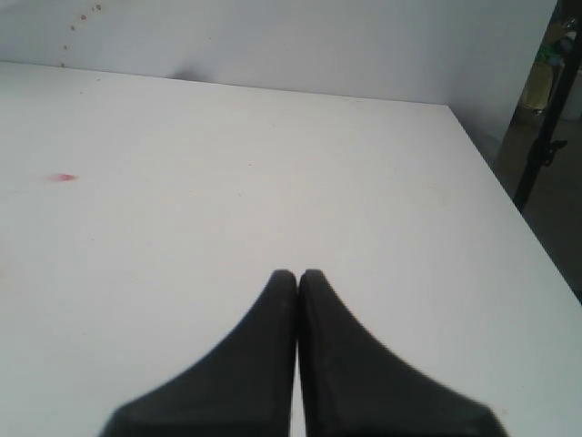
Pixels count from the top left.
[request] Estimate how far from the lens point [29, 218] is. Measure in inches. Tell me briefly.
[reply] The distance between the lens and point [29, 218] is 16.0 inches.
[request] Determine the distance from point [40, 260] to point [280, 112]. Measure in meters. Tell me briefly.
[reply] distance from point [40, 260] to point [280, 112] is roughly 0.393 meters
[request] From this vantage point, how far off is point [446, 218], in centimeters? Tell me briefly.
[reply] Point [446, 218] lies at roughly 47.9 centimeters from the camera.
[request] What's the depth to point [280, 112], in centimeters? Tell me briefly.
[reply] From where the picture was taken, point [280, 112] is about 66.3 centimeters away.
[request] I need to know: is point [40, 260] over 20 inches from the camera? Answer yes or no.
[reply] no
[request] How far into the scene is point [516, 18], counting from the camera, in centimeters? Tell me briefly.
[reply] The camera is separated from point [516, 18] by 65.6 centimeters.
